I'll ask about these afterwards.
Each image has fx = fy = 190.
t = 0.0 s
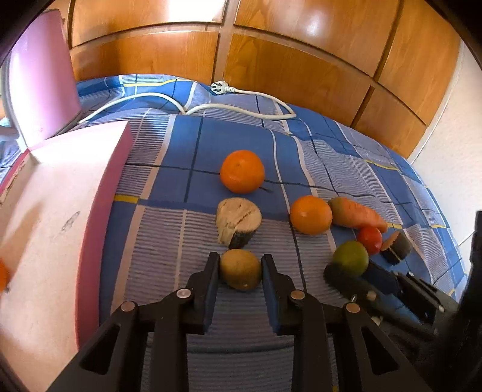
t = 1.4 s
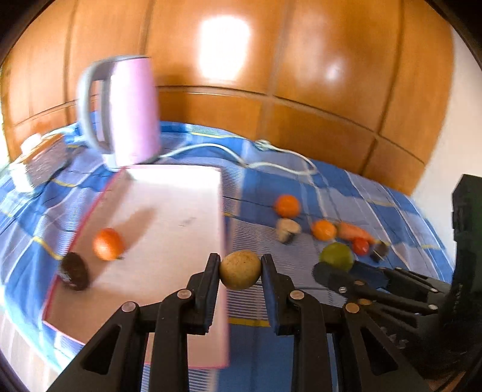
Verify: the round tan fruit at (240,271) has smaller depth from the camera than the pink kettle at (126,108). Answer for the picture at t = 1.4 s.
yes
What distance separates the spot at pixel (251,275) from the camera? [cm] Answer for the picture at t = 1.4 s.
About 10.6 cm.
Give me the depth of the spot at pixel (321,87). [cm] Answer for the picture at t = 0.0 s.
About 33.6 cm from the camera.
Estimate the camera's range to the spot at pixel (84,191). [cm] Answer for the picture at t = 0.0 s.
About 12.6 cm from the camera.
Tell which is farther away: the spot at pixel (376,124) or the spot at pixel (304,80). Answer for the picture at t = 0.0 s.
The spot at pixel (376,124) is further.
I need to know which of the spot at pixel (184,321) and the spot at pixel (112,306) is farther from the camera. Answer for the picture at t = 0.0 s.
My answer is the spot at pixel (112,306).
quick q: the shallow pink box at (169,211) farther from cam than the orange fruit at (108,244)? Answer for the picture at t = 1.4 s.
yes
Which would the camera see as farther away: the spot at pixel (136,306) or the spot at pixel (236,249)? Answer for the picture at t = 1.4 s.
The spot at pixel (236,249) is farther.
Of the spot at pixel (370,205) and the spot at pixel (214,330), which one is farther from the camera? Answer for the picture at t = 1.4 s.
The spot at pixel (370,205) is deeper.
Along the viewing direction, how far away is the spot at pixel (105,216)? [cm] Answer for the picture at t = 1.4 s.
I'd say 22.5 cm.
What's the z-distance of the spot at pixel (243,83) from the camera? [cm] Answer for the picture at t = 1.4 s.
Roughly 41.1 cm from the viewpoint.
